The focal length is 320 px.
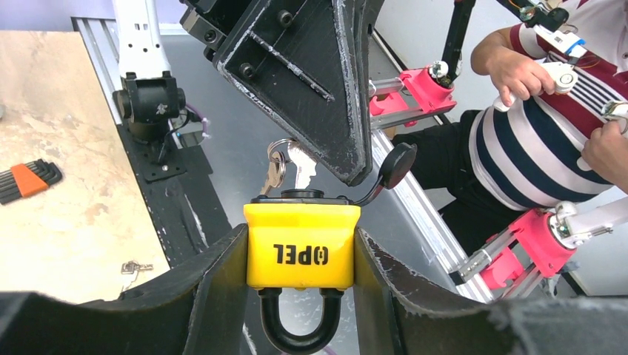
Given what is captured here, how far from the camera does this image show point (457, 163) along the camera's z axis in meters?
0.983

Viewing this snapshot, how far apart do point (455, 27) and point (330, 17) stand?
32.18 inches

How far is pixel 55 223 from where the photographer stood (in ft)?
1.482

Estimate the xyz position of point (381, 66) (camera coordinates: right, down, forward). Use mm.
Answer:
(464, -840, 2352)

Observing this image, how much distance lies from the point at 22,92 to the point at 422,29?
2.298 meters

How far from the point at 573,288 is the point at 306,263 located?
2.667 m

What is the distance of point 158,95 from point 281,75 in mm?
388

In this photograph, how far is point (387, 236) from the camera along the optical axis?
681 millimetres

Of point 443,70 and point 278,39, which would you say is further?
point 443,70

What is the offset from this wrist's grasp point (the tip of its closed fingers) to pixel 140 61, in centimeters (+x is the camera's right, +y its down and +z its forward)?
(-24.0, -18.8, 28.9)

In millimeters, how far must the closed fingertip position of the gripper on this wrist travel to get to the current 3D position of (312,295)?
436

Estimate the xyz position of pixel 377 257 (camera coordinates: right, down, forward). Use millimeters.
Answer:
(19, 25, 103)

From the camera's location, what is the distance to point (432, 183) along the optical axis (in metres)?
1.029

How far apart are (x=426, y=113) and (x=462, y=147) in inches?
6.69

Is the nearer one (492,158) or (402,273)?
(402,273)

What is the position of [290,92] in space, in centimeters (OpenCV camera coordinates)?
(-1.3, -4.0, 14.6)

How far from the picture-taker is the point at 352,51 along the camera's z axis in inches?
5.39

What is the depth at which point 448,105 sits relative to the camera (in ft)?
3.131

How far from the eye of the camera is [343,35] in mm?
133

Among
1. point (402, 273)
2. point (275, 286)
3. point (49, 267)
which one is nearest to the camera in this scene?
point (402, 273)

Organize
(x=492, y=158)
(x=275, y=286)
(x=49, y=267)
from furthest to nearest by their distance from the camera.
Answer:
(x=492, y=158) → (x=49, y=267) → (x=275, y=286)

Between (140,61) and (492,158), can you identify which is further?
(492,158)

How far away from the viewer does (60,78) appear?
0.562 metres

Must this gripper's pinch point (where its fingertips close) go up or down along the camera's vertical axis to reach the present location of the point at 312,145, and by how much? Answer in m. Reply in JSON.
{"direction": "up", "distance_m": 0.040}

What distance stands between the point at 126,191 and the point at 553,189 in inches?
36.59

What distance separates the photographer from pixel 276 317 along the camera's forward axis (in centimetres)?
12.5

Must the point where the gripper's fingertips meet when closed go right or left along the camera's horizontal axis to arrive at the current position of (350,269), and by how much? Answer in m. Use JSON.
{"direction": "right", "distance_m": 0.020}
